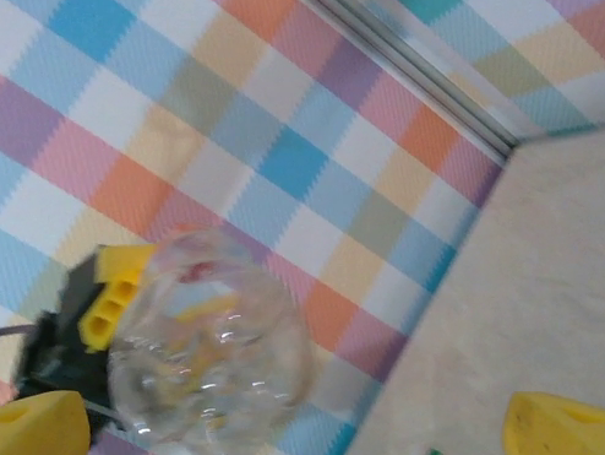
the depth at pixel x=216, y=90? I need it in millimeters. 712 millimeters
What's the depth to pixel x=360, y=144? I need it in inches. 30.9 inches
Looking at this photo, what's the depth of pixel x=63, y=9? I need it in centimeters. 64.8 centimeters
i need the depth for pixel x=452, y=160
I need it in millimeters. 843 millimeters
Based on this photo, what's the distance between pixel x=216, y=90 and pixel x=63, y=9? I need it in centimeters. 23.0 centimeters
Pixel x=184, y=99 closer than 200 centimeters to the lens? Yes
